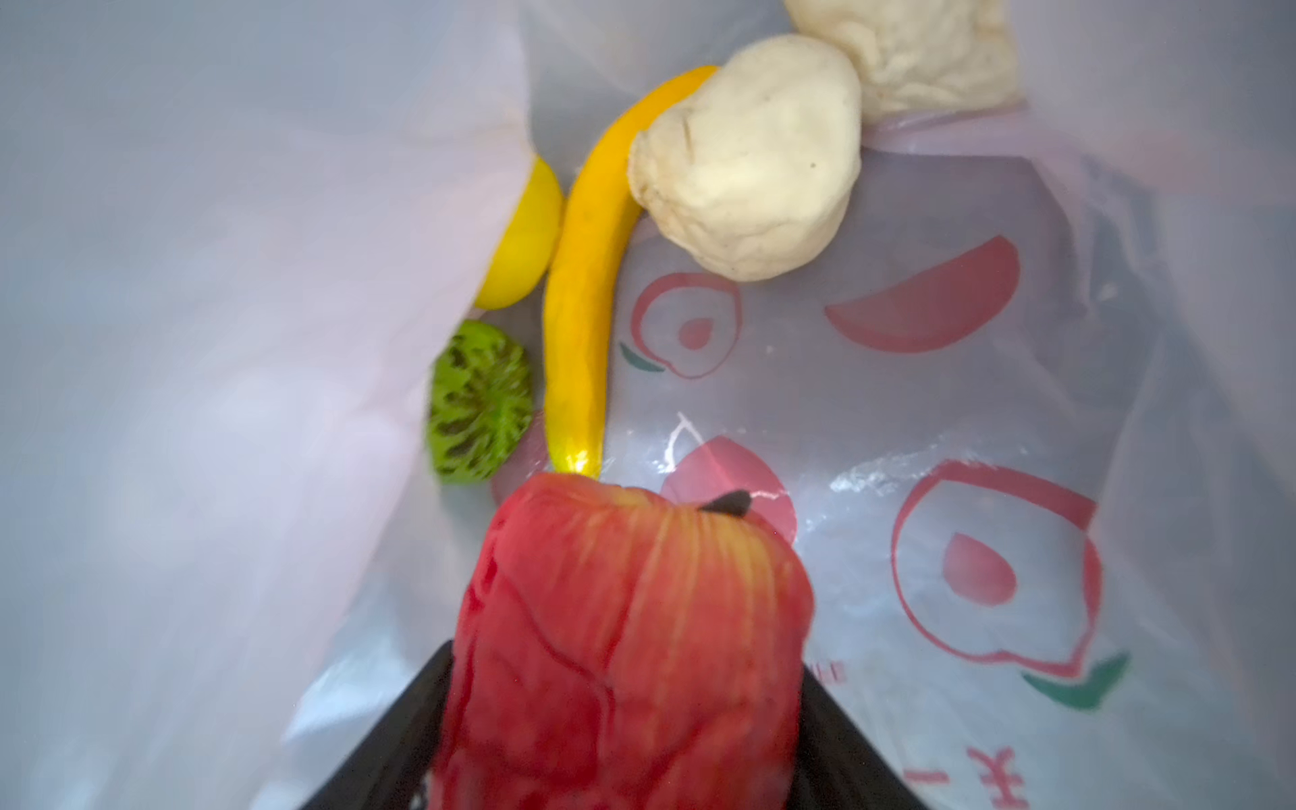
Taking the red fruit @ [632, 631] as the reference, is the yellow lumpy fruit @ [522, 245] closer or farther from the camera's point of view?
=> farther
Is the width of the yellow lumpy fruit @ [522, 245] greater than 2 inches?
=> no
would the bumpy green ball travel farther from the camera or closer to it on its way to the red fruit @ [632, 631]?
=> closer
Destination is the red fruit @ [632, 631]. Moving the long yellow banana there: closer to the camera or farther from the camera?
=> closer
